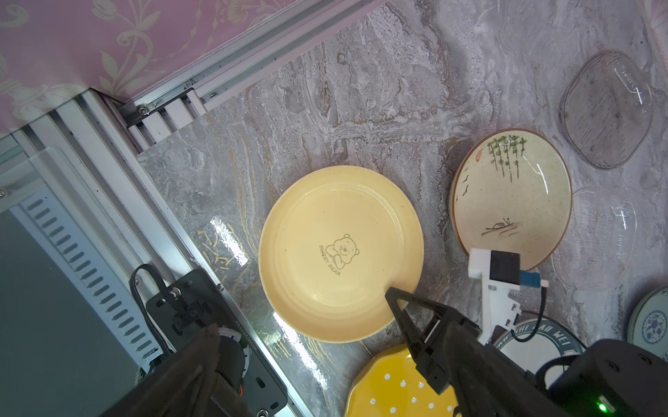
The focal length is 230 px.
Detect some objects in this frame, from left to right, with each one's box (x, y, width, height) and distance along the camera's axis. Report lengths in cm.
- beige oval plate: [450, 129, 122, 141], 33.0 cm
- white plate: [494, 318, 90, 69], 35.9 cm
- clear glass plate: [552, 186, 84, 104], 36.6 cm

